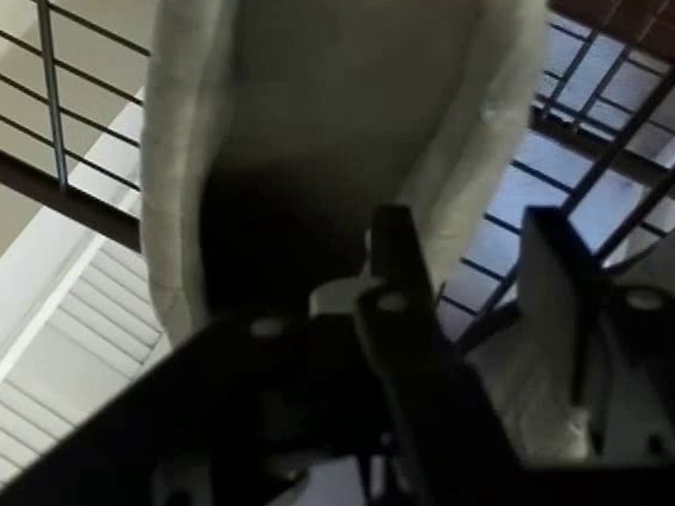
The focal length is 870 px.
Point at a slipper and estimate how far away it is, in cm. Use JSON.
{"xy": [351, 26], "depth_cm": 18.5}
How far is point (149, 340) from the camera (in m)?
1.591
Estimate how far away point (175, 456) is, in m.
0.094
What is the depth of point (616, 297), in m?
0.128
